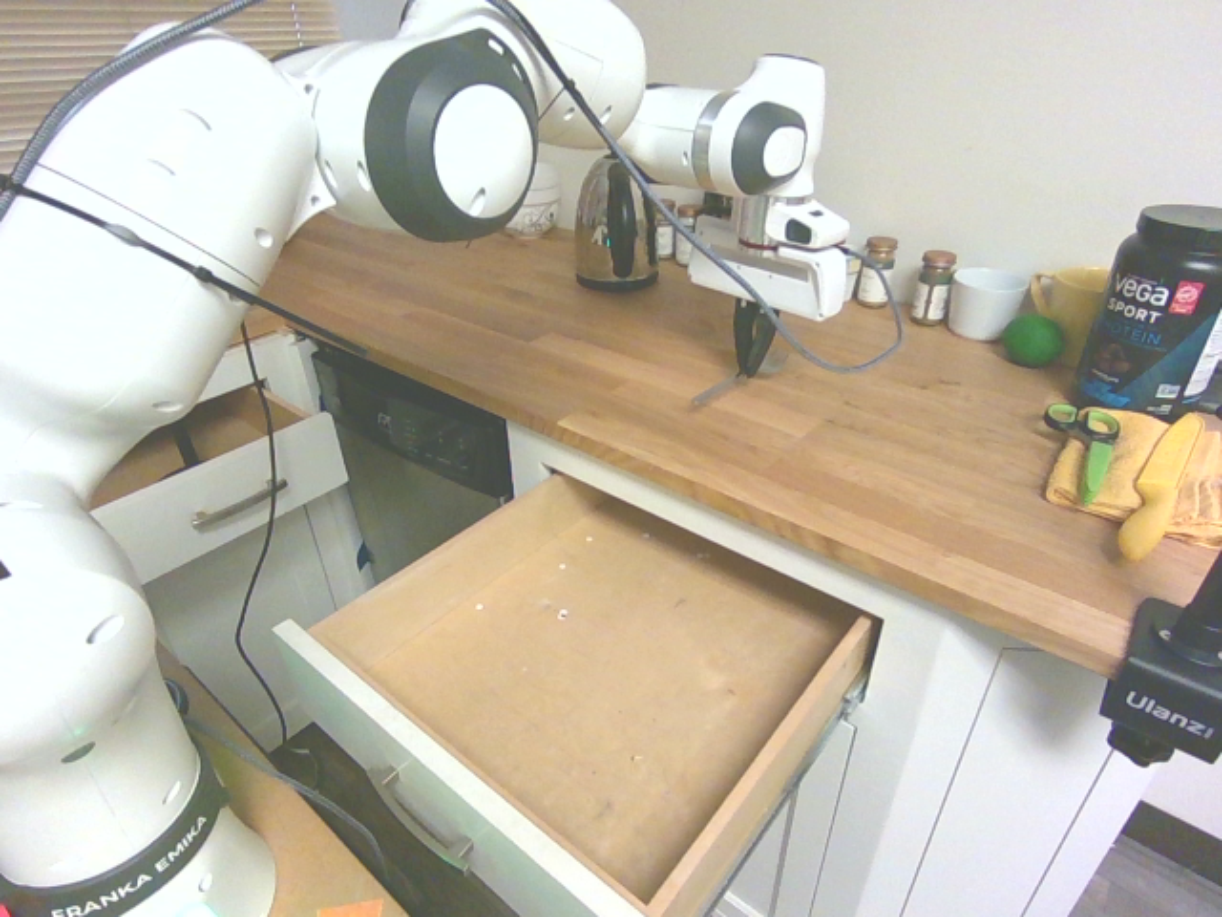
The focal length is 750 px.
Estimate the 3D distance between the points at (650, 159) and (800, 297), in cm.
21.9
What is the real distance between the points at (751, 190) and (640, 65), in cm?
21.5
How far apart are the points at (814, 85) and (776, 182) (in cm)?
11.0
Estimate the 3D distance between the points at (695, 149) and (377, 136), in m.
0.41
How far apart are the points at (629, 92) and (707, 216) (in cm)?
37.0
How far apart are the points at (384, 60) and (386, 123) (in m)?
0.04
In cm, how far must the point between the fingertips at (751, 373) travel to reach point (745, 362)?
2.1
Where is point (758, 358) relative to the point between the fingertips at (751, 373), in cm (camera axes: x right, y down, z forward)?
0.5, -1.6, -2.4
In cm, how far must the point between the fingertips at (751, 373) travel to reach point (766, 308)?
9.3
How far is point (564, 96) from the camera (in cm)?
50.4
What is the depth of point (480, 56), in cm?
39.3
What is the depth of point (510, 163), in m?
0.41
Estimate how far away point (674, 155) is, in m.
0.73
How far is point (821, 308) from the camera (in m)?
0.80
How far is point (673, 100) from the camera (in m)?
0.73
